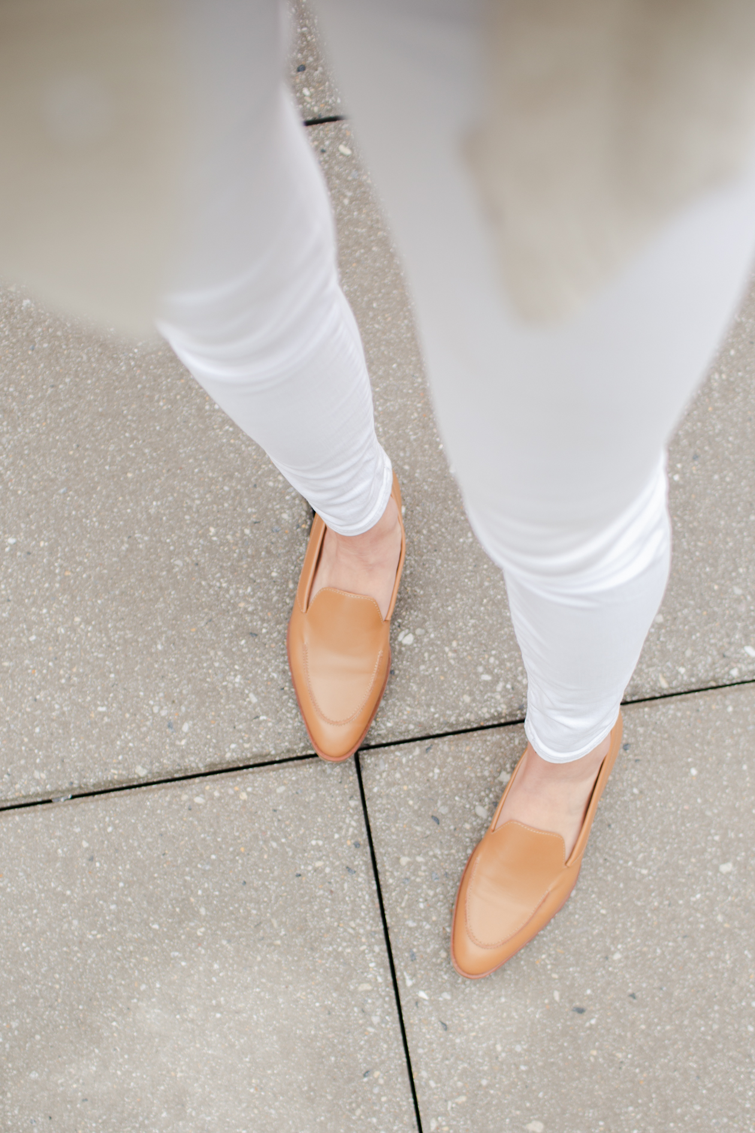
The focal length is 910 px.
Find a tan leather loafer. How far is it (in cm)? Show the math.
Position in the image: (338, 654)
Opposite edges: (334, 761), (393, 477)
Size in the image = sqrt((393 - 334)**2 + (761 - 477)**2) = 290 px
Physical size ~ 23.5 cm
Depth = focal length * physical size / size in the image = 910 * 23.5 / 290 = 73.7 cm
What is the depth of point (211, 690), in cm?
78.7
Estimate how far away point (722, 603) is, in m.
0.78
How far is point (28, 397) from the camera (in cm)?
86.2
